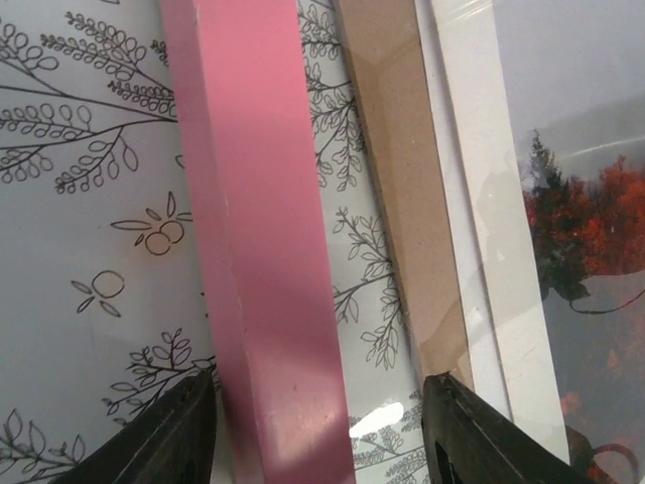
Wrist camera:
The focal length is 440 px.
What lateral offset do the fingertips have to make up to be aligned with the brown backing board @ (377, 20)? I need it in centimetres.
1.5 centimetres right
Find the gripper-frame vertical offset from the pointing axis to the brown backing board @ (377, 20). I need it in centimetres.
7.6 centimetres up
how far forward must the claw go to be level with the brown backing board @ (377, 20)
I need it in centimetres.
~5.7 centimetres
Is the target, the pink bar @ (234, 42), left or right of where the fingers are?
Left
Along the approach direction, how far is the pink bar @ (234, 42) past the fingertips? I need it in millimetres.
~17 millimetres
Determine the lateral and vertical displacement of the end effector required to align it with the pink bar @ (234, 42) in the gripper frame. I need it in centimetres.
1.6 centimetres left / 7.1 centimetres up
